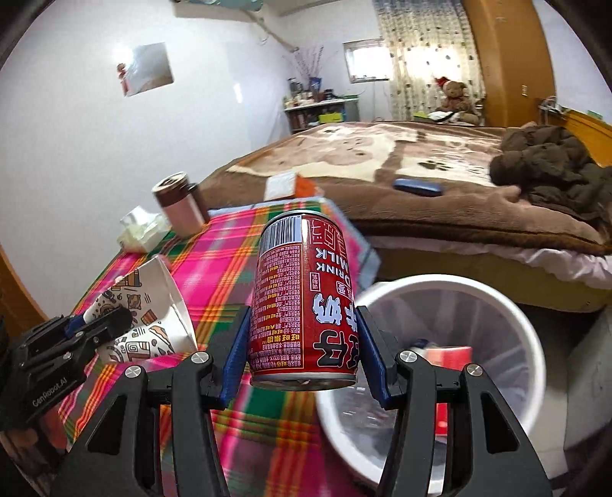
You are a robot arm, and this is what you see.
> Please tell me the depth of the white bin at (440, 283) as seen from the camera. I need it in mm. Write "none" for anything that's not in the picture.
247
> From where the camera sits, does the point at (147, 200) lie nearer than the point at (452, 95)? Write 1 for yes and 0 for no.
1
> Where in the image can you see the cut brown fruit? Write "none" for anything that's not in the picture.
none
